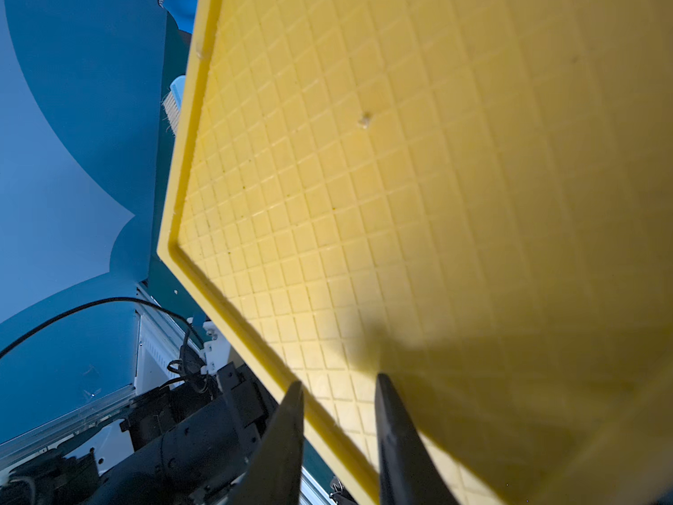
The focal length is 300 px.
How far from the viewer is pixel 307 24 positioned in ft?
0.30

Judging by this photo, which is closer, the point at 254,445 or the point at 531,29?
the point at 531,29

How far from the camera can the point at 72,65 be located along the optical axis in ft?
1.47

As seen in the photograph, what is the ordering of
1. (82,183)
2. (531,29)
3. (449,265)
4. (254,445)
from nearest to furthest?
(531,29) → (449,265) → (254,445) → (82,183)

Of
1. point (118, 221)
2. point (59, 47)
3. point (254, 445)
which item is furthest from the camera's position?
point (118, 221)

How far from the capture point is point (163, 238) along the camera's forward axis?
162mm

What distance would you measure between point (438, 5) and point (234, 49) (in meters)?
0.08

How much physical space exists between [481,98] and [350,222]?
4.7 cm

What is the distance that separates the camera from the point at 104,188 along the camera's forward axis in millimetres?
566

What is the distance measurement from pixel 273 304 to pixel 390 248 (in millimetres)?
59

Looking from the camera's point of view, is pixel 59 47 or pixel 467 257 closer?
pixel 467 257

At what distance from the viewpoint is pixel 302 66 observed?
0.314ft

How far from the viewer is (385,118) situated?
83 mm

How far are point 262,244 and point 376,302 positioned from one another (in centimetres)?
5.3

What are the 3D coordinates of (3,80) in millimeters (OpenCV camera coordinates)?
(-472, -227, 406)

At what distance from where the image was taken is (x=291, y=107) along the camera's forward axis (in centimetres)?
10.1

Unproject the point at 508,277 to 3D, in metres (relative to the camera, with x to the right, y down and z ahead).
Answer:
(0.042, 0.006, 0.074)

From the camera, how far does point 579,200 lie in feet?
0.20

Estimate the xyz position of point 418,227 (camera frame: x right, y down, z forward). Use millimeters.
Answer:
(23, -7, 84)

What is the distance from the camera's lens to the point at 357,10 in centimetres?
8.2

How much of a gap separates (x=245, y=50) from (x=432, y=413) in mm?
134

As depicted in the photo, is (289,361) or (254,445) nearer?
(289,361)

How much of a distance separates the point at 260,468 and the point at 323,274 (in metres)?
0.06
